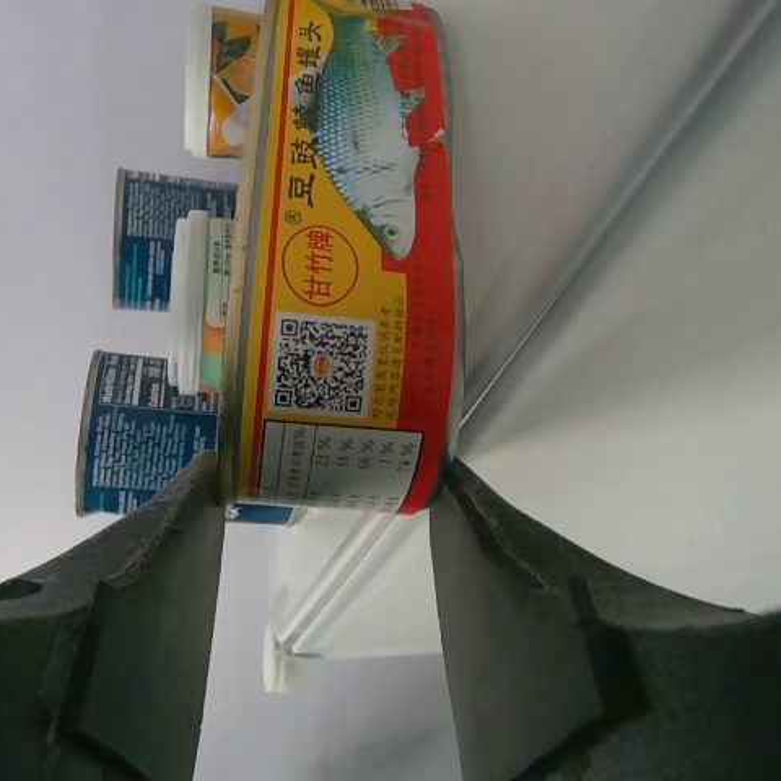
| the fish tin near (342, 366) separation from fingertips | 0.042 m. |
